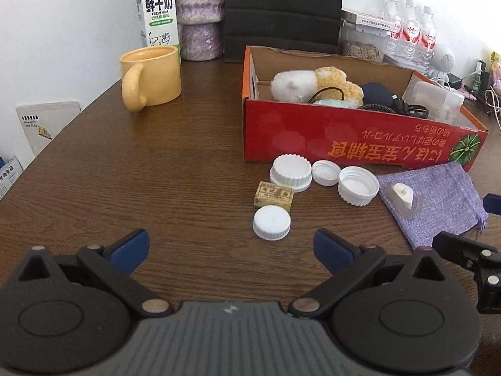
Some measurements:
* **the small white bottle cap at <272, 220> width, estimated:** 2.9 centimetres
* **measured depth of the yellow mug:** 35.1 centimetres
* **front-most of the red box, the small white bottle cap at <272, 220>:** The small white bottle cap
